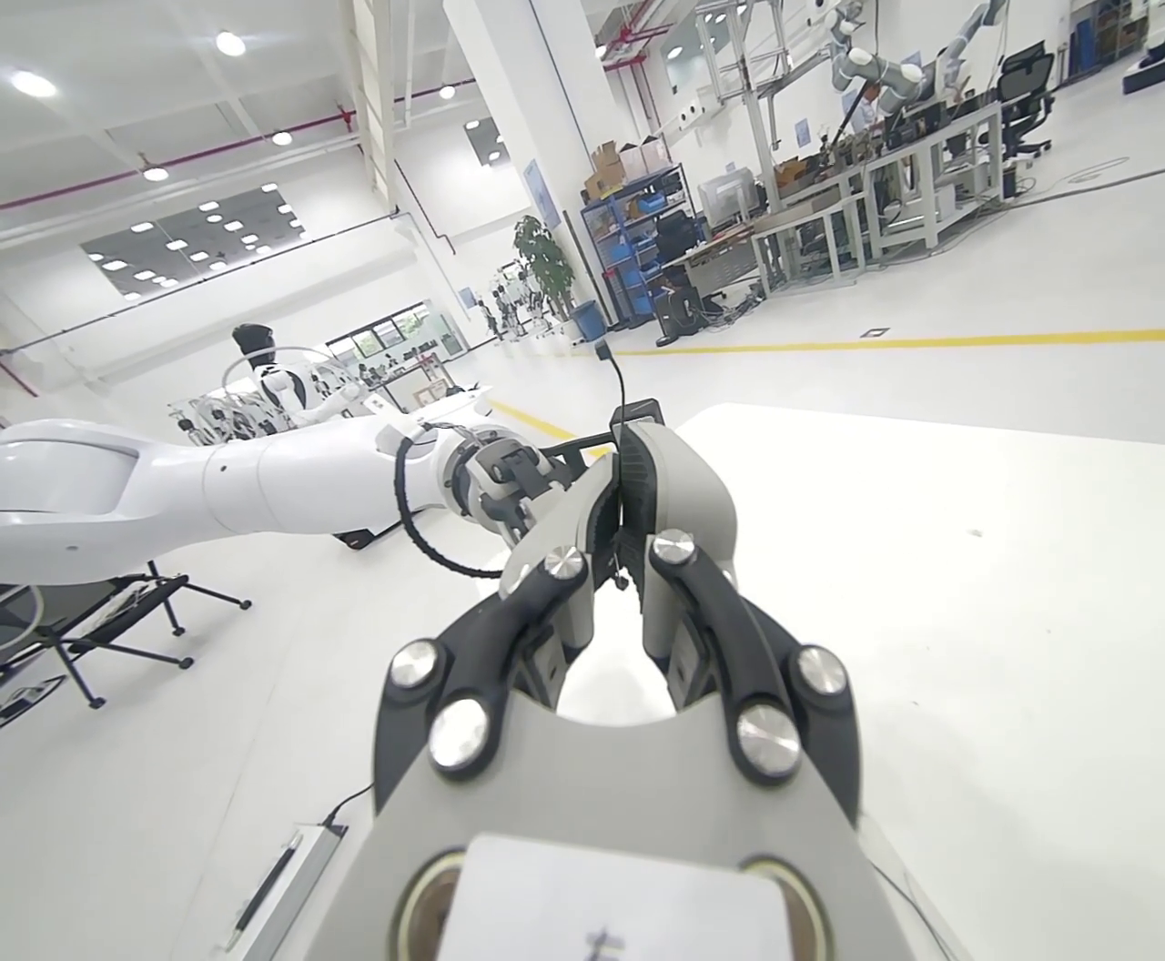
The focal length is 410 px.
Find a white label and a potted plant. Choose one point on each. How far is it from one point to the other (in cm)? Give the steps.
White label: pixel (528, 899), depth ≈ 4.3 cm
Potted plant: pixel (540, 255), depth ≈ 520.2 cm
Offset across the image ≈ 273.2 cm
Depth offset = 520.2 − 4.3 = 515.9 cm
Distance = √(offset across the image² + depth offset²) = √(273.2² + 515.9²) = 583.8 cm
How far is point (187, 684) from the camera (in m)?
2.193
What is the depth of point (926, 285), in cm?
271.1
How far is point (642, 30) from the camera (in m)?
5.623
